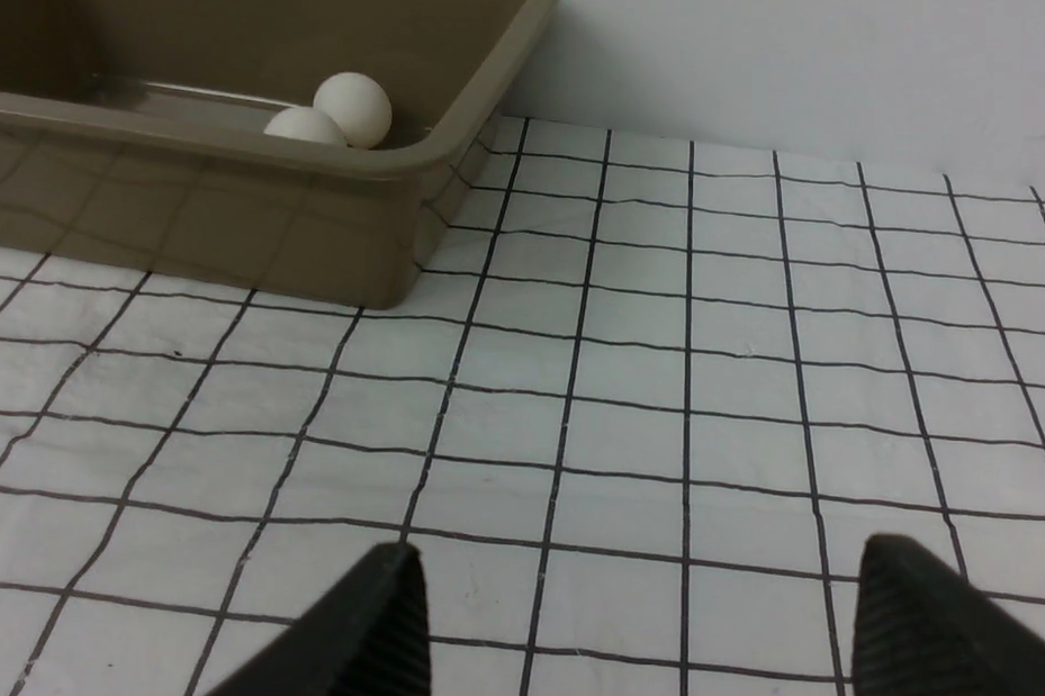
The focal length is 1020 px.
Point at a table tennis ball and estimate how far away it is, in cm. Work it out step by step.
Position in the image: (351, 99)
Endpoints: (330, 78), (384, 137)
Apparent size = sqrt((384 - 330)^2 + (137 - 78)^2) = 80 px
Real size ≈ 4.0 cm
Distance from the camera = focal length * real size / apparent size = 1020 * 4.0 / 80 = 51.0 cm
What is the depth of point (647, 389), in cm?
42.1
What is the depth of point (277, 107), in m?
0.581
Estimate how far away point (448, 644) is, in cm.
31.7
